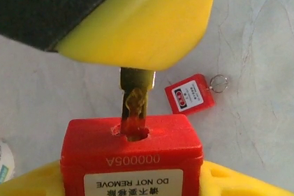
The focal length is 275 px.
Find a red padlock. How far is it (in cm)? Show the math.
Position in the image: (132, 145)
Endpoints: (63, 177), (199, 177)
Size in pixels = 199 − 63 = 136 px
Actual size ≈ 3.7 cm
Depth = focal length × actual size ÷ size in pixels = 275 × 3.7 ÷ 136 = 7.5 cm
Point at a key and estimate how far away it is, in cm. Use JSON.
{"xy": [135, 101], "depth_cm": 7.5}
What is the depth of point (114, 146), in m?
0.07
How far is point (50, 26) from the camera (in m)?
0.04
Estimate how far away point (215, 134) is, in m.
0.31
